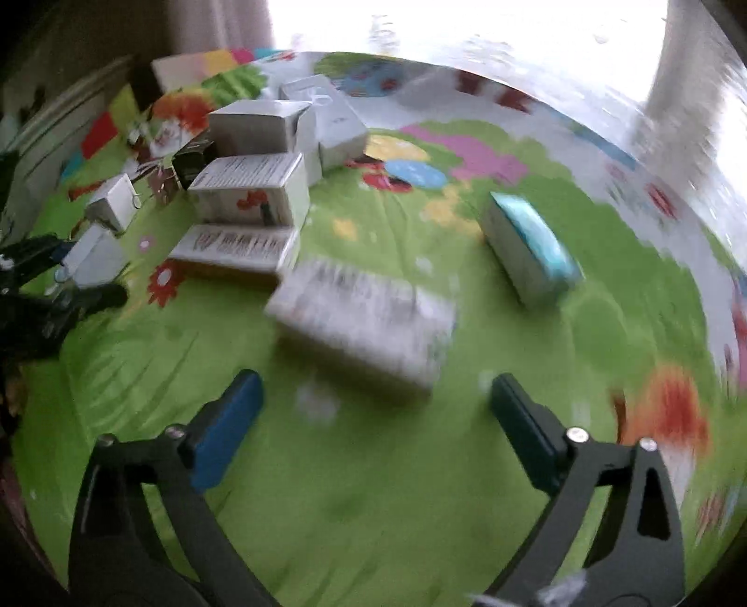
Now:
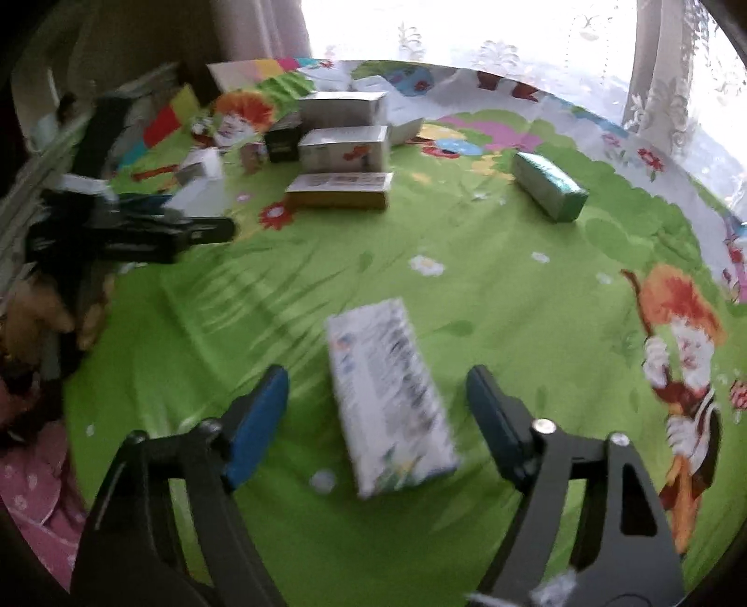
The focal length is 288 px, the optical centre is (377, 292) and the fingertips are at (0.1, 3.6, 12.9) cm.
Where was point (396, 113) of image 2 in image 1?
[331, 129]
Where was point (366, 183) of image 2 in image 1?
[258, 250]
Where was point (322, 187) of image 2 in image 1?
[206, 253]
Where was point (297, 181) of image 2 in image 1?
[187, 236]
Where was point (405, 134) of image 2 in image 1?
[345, 153]
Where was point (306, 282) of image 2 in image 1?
[174, 401]
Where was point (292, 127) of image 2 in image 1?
[200, 150]
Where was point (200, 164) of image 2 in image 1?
[105, 199]
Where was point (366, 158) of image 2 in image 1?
[266, 208]
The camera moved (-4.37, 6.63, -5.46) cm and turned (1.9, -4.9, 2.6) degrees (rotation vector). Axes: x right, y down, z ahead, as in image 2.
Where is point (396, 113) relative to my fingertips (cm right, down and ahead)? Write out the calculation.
Same point in image 1: (331, 129)
Lens distortion: too large to triangulate
Depth by eye ≈ 25.3 cm
Right of the camera ≈ 2.0 cm
Down from the camera ≈ -18.3 cm
From the fingertips = (right, down, depth) − fingertips = (2.0, -18.3, 25.3) − (0.1, 3.6, 12.9) = (1.9, -21.9, 12.4) cm
Between the fingers? no
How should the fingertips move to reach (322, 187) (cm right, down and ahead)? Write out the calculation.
Same point in image 1: (206, 253)
Lens distortion: too large to triangulate
Depth by eye ≈ 20.4 cm
Right of the camera ≈ -4.1 cm
Down from the camera ≈ -7.9 cm
From the fingertips = (right, down, depth) − fingertips = (-4.1, -7.9, 20.4) − (0.1, 3.6, 12.9) = (-4.2, -11.5, 7.5) cm
Between the fingers? no
